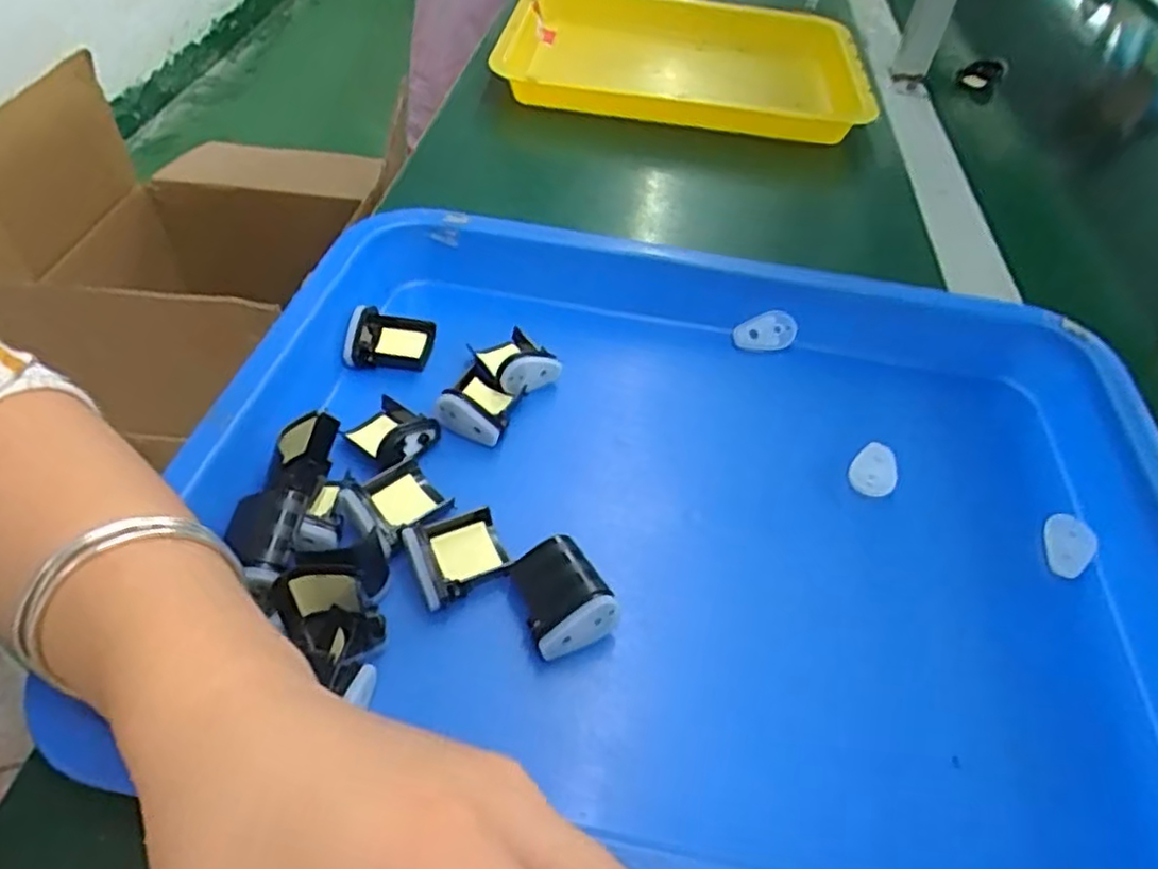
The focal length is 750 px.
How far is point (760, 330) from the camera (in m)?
0.436
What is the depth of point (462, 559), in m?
0.309
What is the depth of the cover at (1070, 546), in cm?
35.0
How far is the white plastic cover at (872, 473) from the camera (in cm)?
37.4
